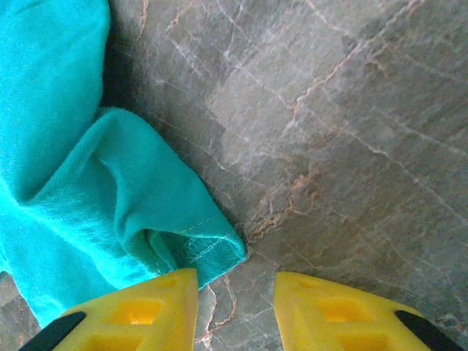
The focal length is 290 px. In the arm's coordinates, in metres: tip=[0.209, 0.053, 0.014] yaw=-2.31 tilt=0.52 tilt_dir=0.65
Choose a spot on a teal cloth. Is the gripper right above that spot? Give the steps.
Teal cloth: at (104, 213)
Where the gripper would land: (243, 273)
Offset right in the picture ~ -0.032 m
Offset up in the picture ~ 0.026 m
Picture right, in the arm's axes = (cos(yaw), sin(yaw)) = (cos(-2.31), sin(-2.31)) = (-0.674, -0.739)
Picture up, in the arm's axes = (-sin(yaw), cos(yaw)) = (0.739, -0.674)
Move = offset right * picture right + offset up * picture up = -0.032 * (-0.674, -0.739) + 0.026 * (0.739, -0.674) = (0.041, 0.006) m
Target = tip + move = (0.209, 0.053) + (0.041, 0.006) = (0.250, 0.059) m
Distance to move = sqrt(0.041**2 + 0.006**2) = 0.041 m
Lined up (within 0.02 m)? 0.041 >= 0.02, so no
